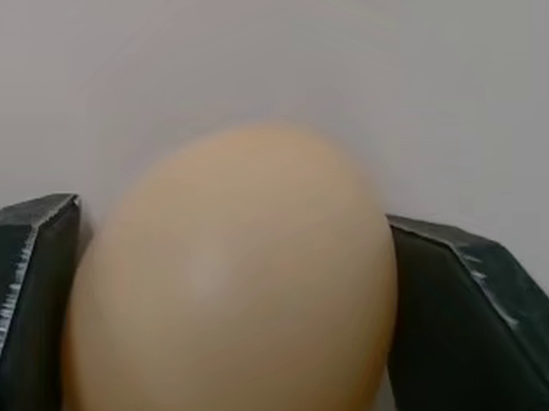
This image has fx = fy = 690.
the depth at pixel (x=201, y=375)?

About 72 millimeters

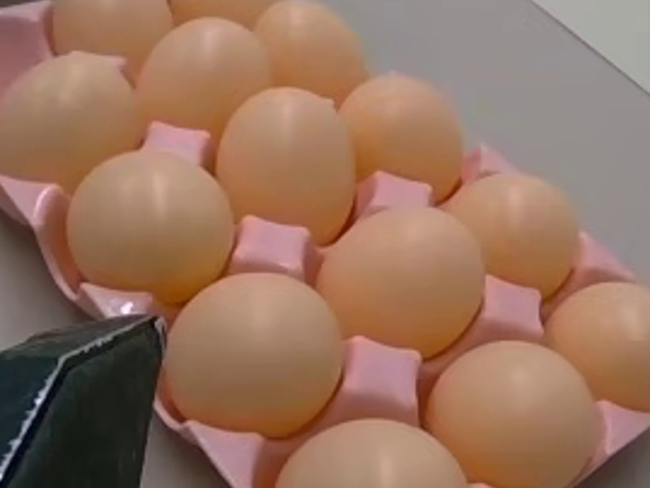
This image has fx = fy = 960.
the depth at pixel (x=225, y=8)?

About 328 millimeters

